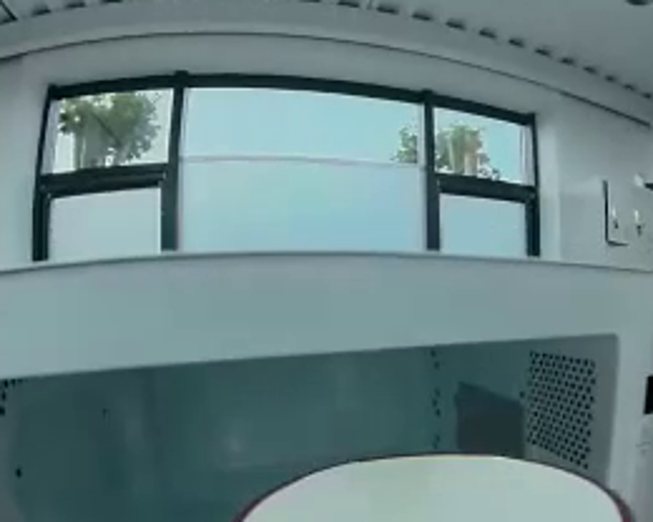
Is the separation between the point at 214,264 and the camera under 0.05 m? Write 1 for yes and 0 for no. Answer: 0
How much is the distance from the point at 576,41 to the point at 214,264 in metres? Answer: 3.20 m
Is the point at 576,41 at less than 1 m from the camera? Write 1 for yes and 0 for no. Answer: 0
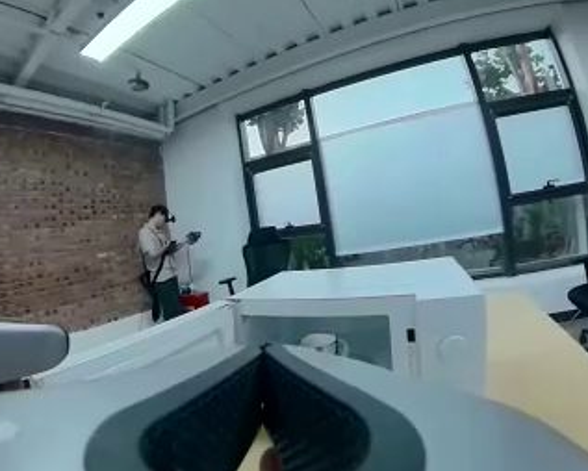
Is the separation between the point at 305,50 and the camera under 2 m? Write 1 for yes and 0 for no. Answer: 0
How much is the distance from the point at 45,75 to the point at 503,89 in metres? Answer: 4.27 m
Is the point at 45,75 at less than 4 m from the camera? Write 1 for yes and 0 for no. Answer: 1
